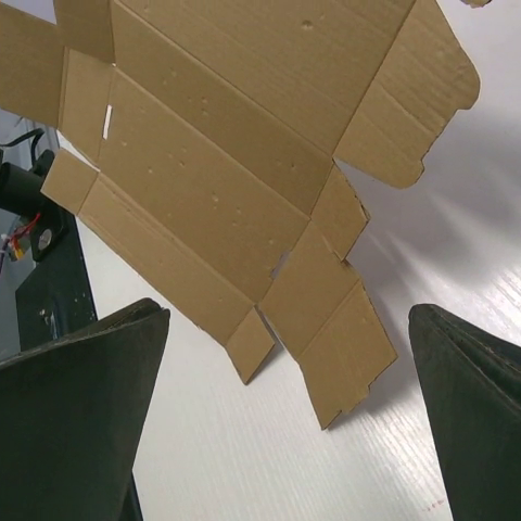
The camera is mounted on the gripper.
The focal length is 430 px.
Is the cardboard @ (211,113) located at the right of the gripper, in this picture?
no
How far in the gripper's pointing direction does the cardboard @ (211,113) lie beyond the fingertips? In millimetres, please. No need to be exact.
154 millimetres
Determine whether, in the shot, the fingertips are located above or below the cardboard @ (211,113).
below
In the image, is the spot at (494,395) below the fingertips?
yes
